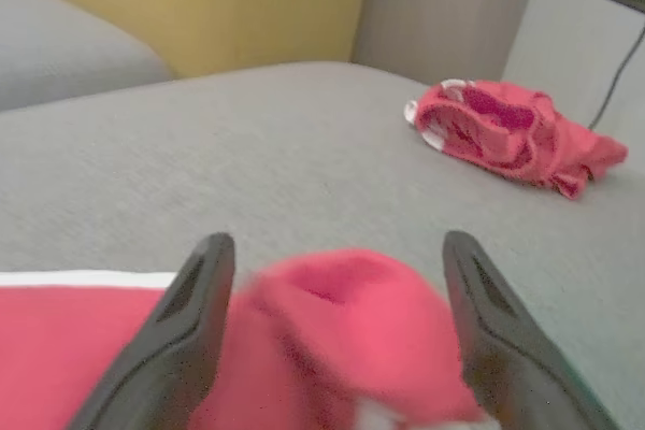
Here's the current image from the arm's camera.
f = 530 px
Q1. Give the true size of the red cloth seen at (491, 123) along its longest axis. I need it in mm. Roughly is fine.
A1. About 170 mm.

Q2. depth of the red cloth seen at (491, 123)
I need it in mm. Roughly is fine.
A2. About 404 mm.

